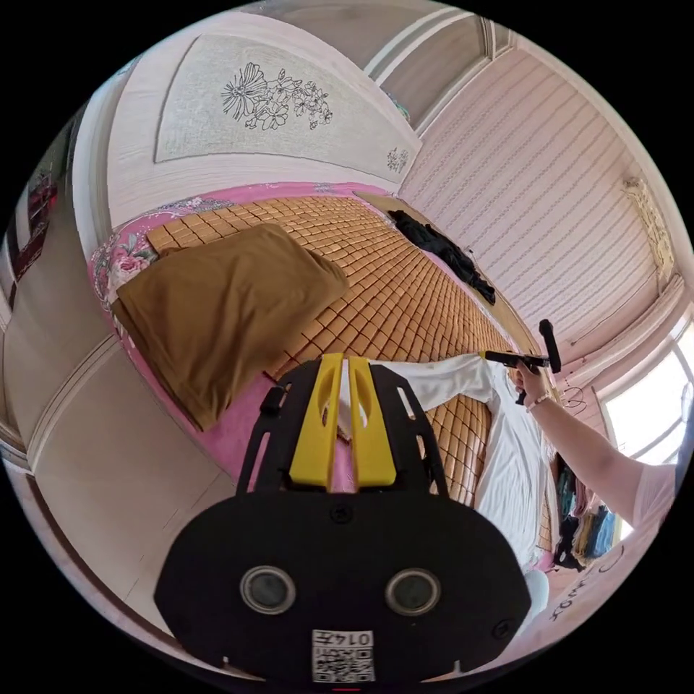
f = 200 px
[request] How far away does the spot at pixel [224, 311] sit from the point where this was shot? Roughly is fine. Spell it out.
[reply] Two hundred twenty-six millimetres.
[request] I'm trying to tell which is farther from the camera, the spot at [479, 437] or the spot at [267, 357].
[reply] The spot at [479, 437].
[request] Depth check: is the spot at [512, 239] in front of the spot at [385, 439] from the camera's point of view? Answer yes or no.
[reply] No.
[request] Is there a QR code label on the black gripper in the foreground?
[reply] Yes, there is a QR code label near its bottom edge.
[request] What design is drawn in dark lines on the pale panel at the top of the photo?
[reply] Flowers
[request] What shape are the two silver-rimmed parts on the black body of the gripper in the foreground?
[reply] Round
